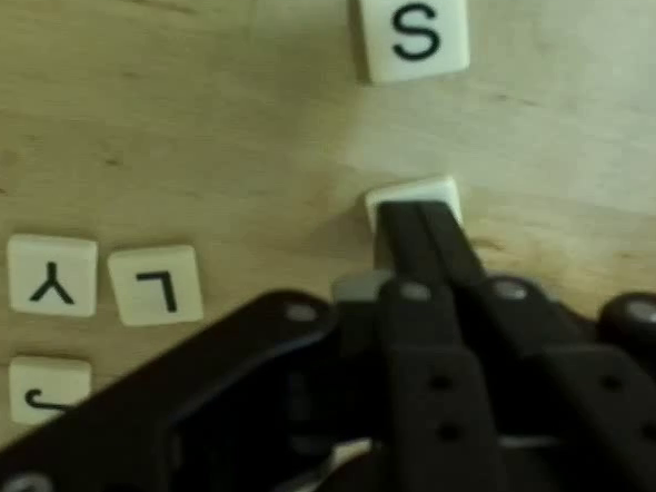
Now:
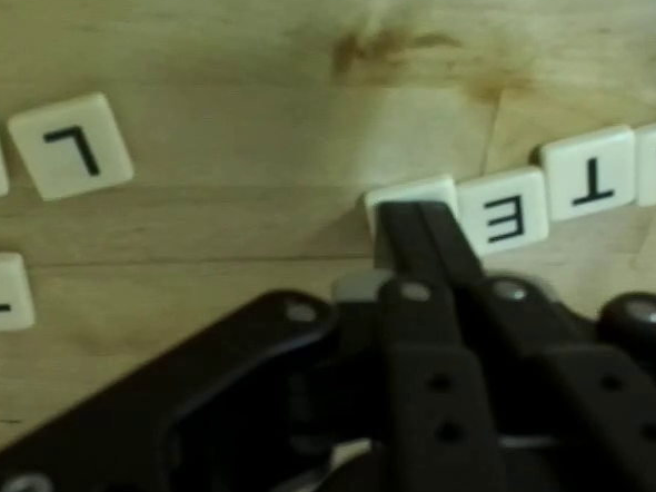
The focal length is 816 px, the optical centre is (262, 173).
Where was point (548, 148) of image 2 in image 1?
hidden
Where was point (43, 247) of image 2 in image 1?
[111, 360]
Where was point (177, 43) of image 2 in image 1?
[263, 215]
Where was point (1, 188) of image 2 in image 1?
[89, 311]
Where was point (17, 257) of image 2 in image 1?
[87, 366]
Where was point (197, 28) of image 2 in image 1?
[283, 206]
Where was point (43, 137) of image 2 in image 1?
[136, 276]
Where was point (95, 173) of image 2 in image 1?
[172, 310]
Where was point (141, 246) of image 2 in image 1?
hidden
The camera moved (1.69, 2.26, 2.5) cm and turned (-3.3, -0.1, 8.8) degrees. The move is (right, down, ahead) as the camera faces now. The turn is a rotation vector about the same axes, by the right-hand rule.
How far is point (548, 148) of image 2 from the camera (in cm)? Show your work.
Match in image 1: hidden, so can't triangulate
Depth by eye ~ 16.8 cm
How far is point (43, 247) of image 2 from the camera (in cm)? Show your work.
Match in image 1: (111, 360)
Lens distortion: small
Without the rotation = (111, 360) rotated by (3.3, 0.1, -8.8) degrees = (141, 332)
Disparity in x = 141 - 43 = 98 px
Pixels from centre = 141 - 262 = -121 px
Depth = (focal length * move right - pixels from centre * move ahead) / disparity = (816 * 1.69 - (-121) * 2.5) / 98 = (1379.04 - (-302.5)) / 98 = 1681.54 / 98 = 17.2 cm
